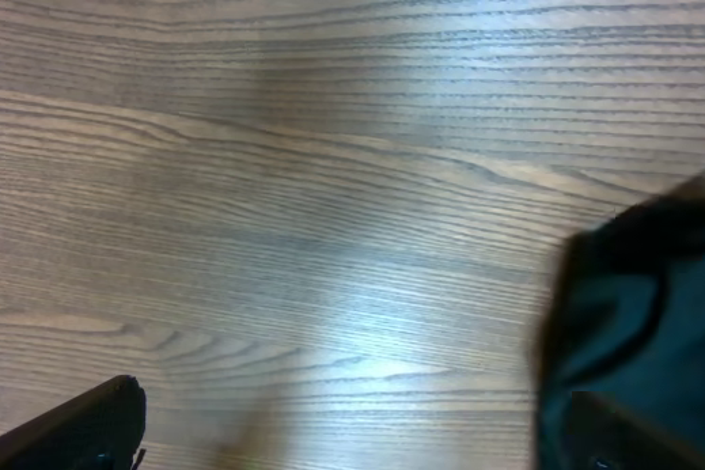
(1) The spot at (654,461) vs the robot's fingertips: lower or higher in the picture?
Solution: The spot at (654,461) is lower in the picture.
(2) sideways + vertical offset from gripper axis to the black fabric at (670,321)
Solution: Go 203 mm to the right and 96 mm down.
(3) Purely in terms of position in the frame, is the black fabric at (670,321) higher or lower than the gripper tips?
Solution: In the frame, the black fabric at (670,321) appears higher than the gripper tips.
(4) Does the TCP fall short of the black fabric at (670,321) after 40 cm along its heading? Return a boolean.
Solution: false
